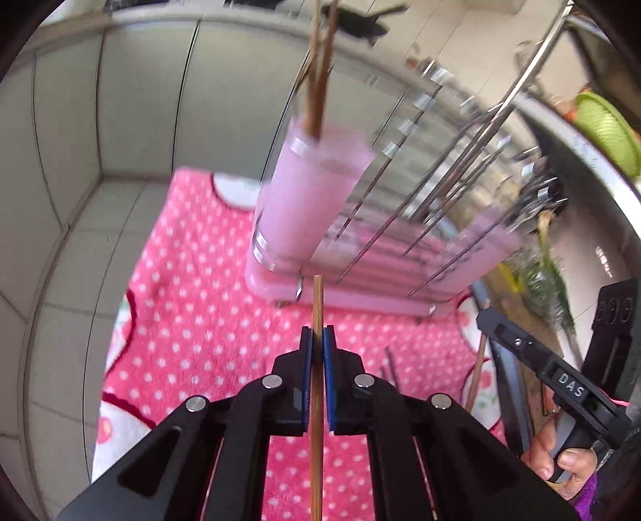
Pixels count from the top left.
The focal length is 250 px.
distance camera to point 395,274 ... 28.5cm
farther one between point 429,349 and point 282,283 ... point 429,349
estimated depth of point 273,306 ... 25.0cm
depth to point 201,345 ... 19.4cm
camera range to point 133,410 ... 13.1cm
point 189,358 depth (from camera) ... 18.3cm
